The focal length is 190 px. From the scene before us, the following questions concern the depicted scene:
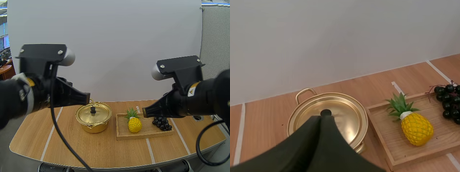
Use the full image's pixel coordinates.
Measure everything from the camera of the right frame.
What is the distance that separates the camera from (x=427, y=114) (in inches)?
19.31

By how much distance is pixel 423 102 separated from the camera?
52.2 cm

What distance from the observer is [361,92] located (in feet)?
1.89

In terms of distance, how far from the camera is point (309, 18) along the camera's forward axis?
0.45 metres

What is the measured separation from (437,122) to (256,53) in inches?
18.98

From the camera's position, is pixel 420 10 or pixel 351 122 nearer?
pixel 351 122

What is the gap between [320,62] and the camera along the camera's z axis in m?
0.55

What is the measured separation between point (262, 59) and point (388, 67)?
1.289ft

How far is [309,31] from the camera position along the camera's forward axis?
1.566 feet

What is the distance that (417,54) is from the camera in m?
0.64

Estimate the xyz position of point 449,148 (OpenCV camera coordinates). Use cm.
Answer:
(21.8, 13.0, 40.9)

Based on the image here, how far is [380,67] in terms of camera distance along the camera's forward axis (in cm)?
63.0

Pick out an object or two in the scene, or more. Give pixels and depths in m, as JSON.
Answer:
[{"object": "pot", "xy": [347, 118], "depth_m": 0.414}]

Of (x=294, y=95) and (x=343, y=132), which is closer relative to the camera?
(x=343, y=132)

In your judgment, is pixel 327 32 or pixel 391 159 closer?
pixel 391 159

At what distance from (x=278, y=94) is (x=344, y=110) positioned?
0.826 feet

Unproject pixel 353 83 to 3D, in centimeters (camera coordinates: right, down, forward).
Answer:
(2.8, -0.9, 60.8)

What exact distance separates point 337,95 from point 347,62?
0.489 ft
